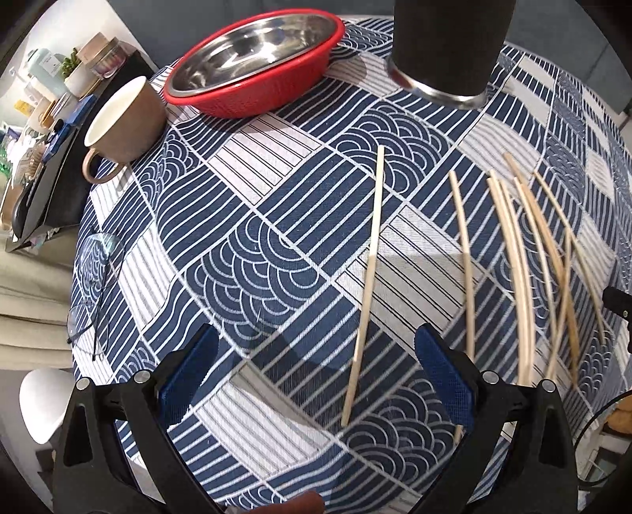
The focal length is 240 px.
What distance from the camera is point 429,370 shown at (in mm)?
91

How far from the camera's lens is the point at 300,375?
0.451ft

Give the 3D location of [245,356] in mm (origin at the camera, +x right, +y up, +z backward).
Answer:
(-45, -64, -145)

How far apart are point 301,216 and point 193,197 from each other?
99 mm

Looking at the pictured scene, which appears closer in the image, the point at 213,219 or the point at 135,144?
the point at 213,219

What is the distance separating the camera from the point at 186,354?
8.0cm

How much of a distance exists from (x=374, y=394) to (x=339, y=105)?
0.23 meters

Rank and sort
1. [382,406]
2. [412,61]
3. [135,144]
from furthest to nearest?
[135,144], [412,61], [382,406]

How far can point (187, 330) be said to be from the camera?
0.508ft

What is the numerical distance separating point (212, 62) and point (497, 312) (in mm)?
370

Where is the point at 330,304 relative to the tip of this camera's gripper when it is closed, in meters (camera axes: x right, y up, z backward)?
(0.010, 0.006, -0.016)

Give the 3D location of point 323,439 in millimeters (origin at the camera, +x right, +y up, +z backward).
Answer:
(6, -116, -124)

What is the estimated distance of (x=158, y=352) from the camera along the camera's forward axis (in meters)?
0.15

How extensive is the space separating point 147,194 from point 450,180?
276 millimetres

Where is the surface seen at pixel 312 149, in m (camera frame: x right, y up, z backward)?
(-0.001, 0.086, -0.179)

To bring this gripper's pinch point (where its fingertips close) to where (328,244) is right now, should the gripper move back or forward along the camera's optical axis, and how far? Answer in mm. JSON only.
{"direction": "forward", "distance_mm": 26}

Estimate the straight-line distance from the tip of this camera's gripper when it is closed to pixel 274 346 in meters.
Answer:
0.04

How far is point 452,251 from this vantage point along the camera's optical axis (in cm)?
14.4

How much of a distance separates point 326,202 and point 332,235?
25mm

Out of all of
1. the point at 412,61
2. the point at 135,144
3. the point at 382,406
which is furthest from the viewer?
the point at 135,144

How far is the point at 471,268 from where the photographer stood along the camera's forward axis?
0.455 ft

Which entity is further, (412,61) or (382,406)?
(412,61)

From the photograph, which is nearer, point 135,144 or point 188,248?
point 188,248

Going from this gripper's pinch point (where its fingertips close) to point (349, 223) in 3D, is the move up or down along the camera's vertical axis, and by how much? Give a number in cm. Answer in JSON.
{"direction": "up", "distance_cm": 5.8}

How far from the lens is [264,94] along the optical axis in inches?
6.51

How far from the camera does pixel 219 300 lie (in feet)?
0.52

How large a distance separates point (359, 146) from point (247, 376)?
18.5 centimetres
